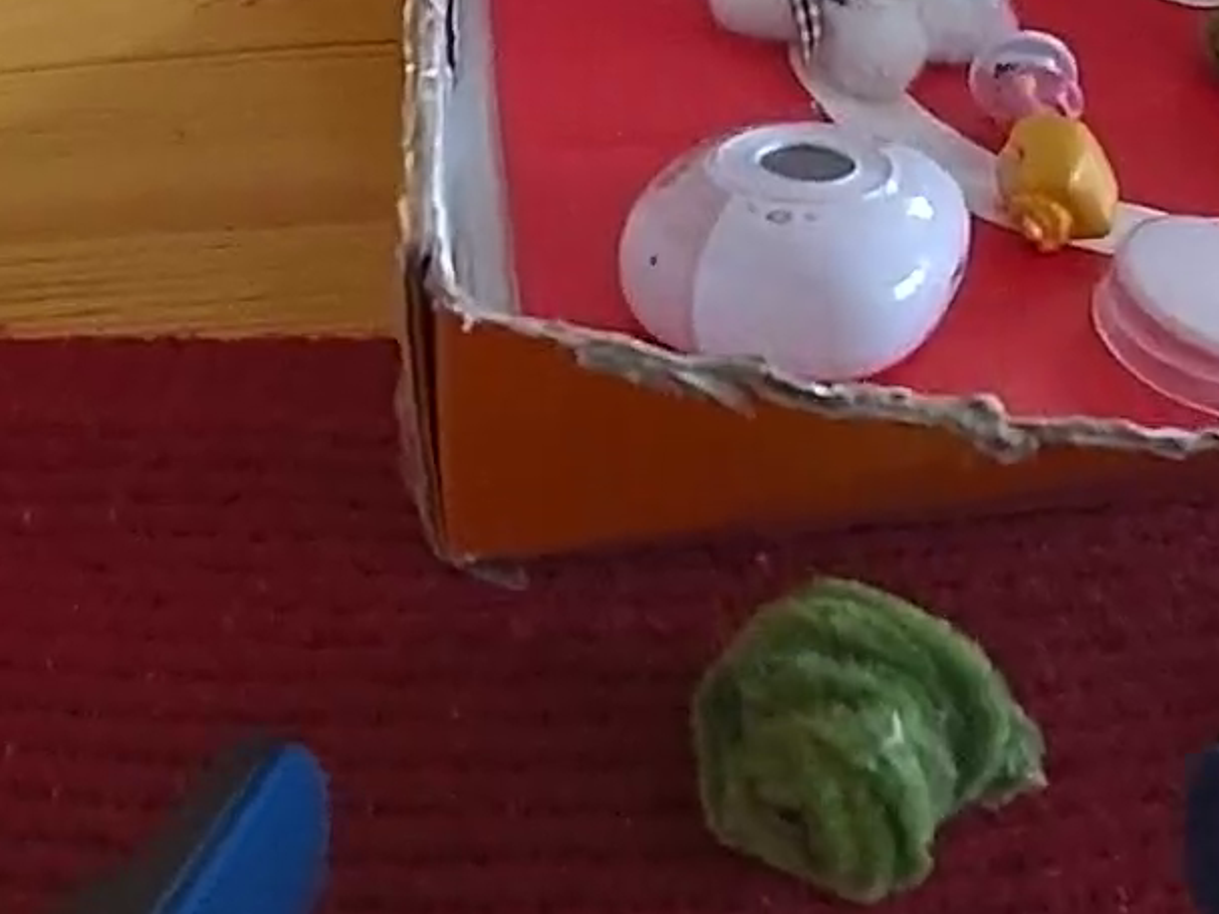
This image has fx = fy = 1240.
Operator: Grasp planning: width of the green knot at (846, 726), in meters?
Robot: approx. 0.036 meters
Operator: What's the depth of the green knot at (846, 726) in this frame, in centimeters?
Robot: approx. 12.6 centimeters
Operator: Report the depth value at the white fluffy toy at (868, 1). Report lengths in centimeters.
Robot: approx. 24.0 centimeters
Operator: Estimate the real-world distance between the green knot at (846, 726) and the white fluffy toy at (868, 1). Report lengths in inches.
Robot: approx. 6.4 inches
